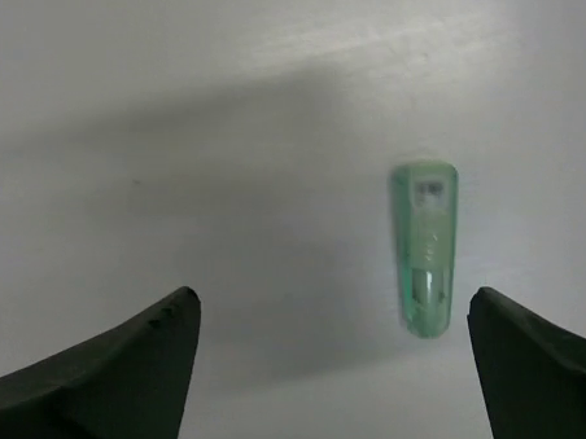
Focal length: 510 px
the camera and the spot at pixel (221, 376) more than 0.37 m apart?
No.

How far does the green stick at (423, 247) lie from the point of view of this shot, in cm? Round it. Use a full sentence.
The z-distance from the camera to the green stick at (423, 247) is 24 cm.

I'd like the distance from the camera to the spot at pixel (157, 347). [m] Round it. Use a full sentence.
The distance from the camera to the spot at pixel (157, 347) is 0.12 m.

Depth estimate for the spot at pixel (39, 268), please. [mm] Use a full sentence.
Along the camera's viewing axis, the spot at pixel (39, 268) is 244 mm out.

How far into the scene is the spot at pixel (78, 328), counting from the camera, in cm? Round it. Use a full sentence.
The z-distance from the camera to the spot at pixel (78, 328) is 25 cm.

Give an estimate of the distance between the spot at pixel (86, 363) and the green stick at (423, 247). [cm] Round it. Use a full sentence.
The real-world distance between the spot at pixel (86, 363) and the green stick at (423, 247) is approximately 17 cm.

